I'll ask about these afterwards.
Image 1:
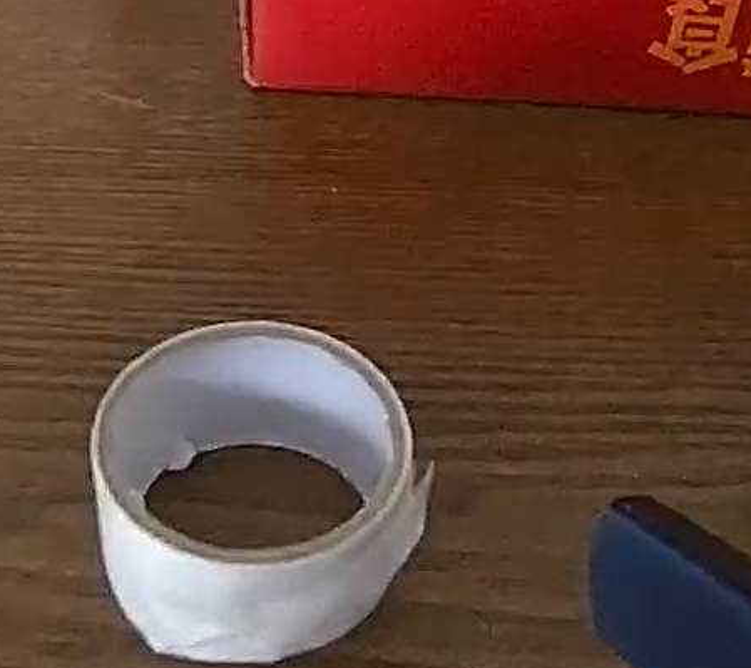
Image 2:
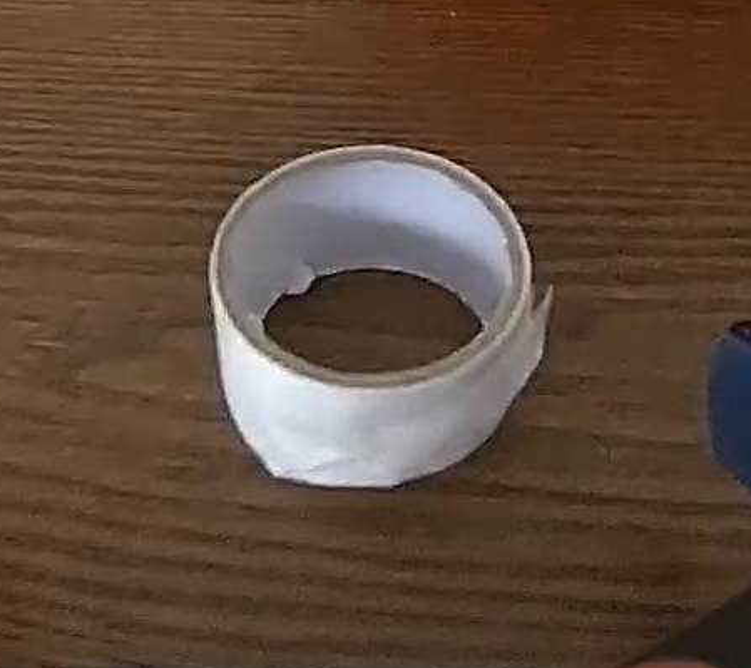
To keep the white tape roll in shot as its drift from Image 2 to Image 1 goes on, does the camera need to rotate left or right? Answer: Left.
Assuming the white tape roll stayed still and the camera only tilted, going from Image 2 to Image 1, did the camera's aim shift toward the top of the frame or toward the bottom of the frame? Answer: Toward the top of the frame.
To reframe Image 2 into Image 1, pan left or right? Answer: Right.
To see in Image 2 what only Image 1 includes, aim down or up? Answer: Up.
